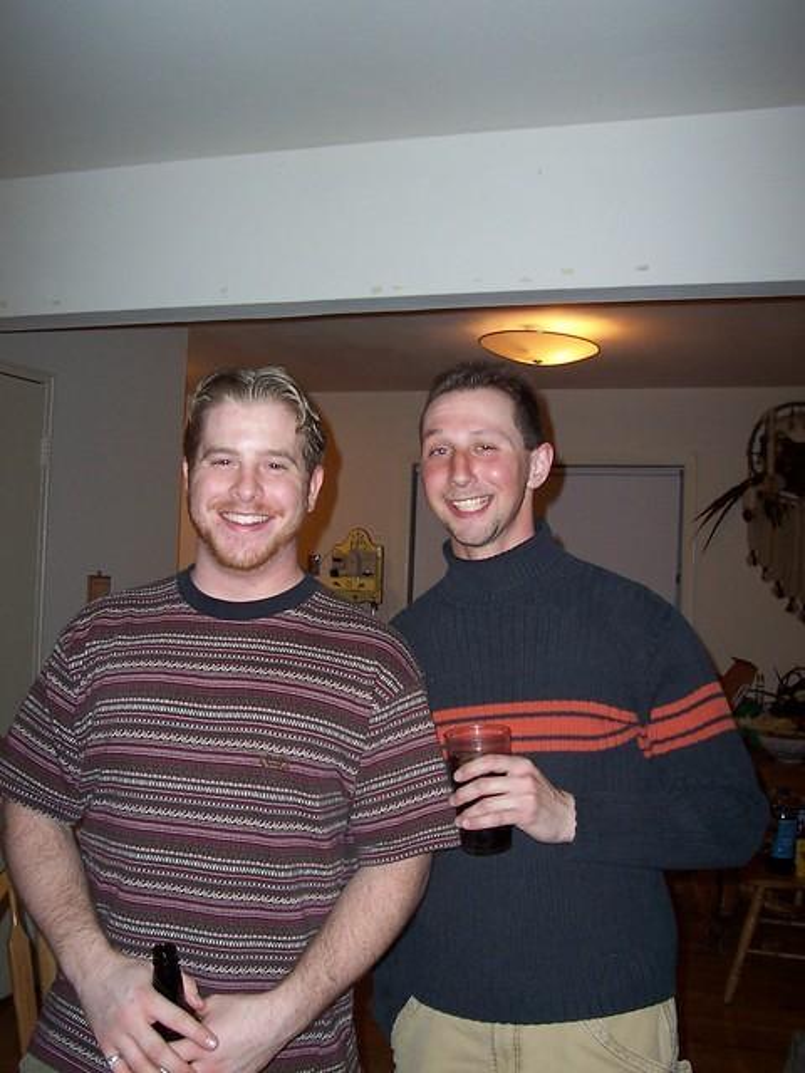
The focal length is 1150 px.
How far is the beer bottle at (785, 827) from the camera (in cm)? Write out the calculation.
Endpoints: (789, 792), (779, 873)
True size ≈ 28.9 cm
Size in the image = √((789 - 779)² + (873 - 792)²) = 82 px
Depth = focal length · true size / size in the image = 1150 · 28.9 / 82 = 405.3 cm
